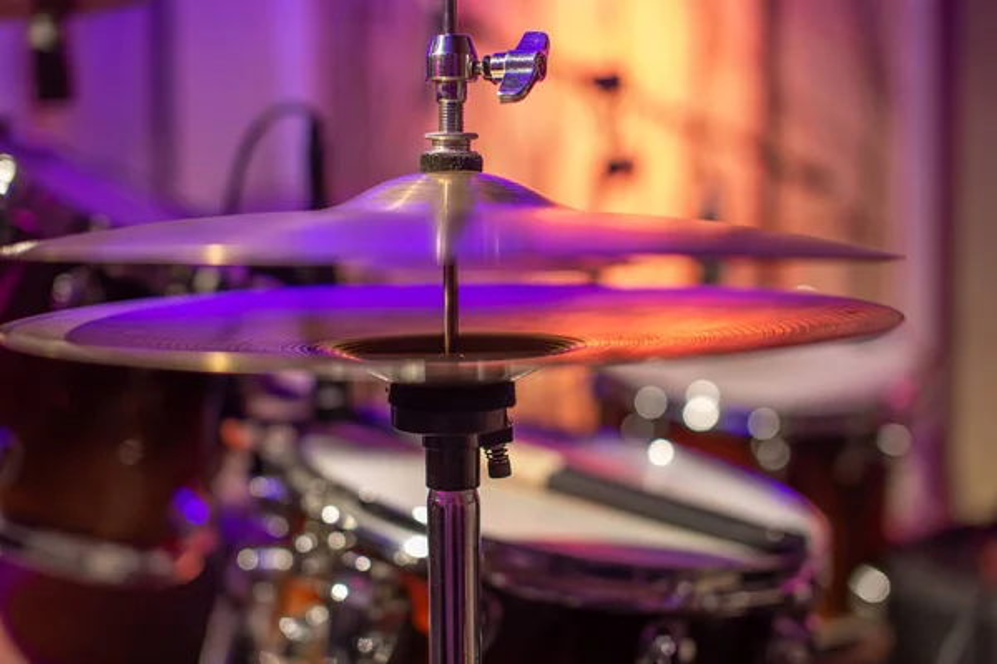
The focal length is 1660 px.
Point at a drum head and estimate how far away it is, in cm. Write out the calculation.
Pixel: (572, 527)
Opposite edges: (308, 467), (821, 541)
Span in the image = √((821 - 308)² + (541 - 467)²) = 518 px
True span ≈ 34.4 cm
Depth = focal length × true span / span in the image = 1660 × 34.4 / 518 = 110.2 cm
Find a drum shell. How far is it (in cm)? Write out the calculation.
Pixel: (803, 467)
Opposite edges: (604, 377), (883, 513)
Span in the image = √((883 - 604)² + (513 - 377)²) = 310 px
True span ≈ 30.8 cm
Depth = focal length × true span / span in the image = 1660 × 30.8 / 310 = 164.9 cm
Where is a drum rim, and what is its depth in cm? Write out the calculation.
Pixel: (570, 568)
Opposite edges: (296, 498), (805, 603)
Span in the image = √((805 - 296)² + (603 - 498)²) = 520 px
True span ≈ 33.0 cm
Depth = focal length × true span / span in the image = 1660 × 33.0 / 520 = 105.3 cm
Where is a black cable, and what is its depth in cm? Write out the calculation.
Pixel: (253, 143)
Opposite edges: (221, 206), (323, 125)
Span in the image = √((323 - 221)² + (206 - 125)²) = 130 px
True span ≈ 11.0 cm
Depth = focal length × true span / span in the image = 1660 × 11.0 / 130 = 140.5 cm
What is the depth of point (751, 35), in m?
2.19
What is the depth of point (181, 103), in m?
1.76
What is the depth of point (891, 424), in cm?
166.6
